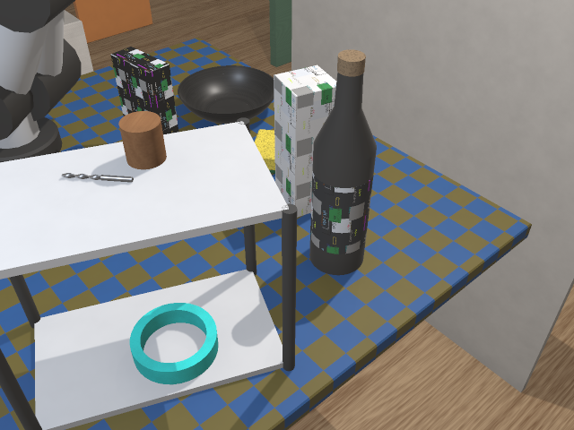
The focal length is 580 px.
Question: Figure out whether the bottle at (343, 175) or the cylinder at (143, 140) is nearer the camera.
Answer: cylinder

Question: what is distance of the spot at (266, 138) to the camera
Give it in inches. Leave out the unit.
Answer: 39.2

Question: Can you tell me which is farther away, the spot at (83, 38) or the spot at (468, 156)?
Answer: spot at (83, 38)

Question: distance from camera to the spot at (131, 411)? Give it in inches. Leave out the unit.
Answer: 25.1

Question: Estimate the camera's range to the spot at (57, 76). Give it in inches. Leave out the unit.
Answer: 37.9

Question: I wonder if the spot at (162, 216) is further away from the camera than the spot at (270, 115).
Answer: nope

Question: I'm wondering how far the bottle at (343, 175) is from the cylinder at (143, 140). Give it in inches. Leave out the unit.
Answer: 9.5

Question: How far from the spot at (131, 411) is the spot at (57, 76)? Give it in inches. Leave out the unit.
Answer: 23.1

